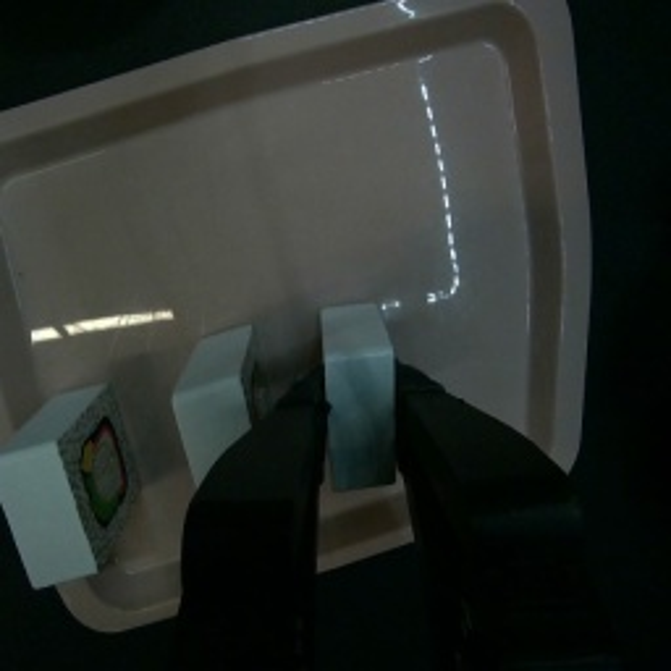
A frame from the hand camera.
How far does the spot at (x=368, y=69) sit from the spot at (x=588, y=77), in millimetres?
About 86 millimetres
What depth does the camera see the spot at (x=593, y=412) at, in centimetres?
About 18.3 centimetres
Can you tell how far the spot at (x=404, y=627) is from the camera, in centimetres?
About 19.3 centimetres
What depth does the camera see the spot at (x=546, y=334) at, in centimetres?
About 16.5 centimetres
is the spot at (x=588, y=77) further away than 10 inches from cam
No
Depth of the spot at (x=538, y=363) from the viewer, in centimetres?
About 16.8 centimetres
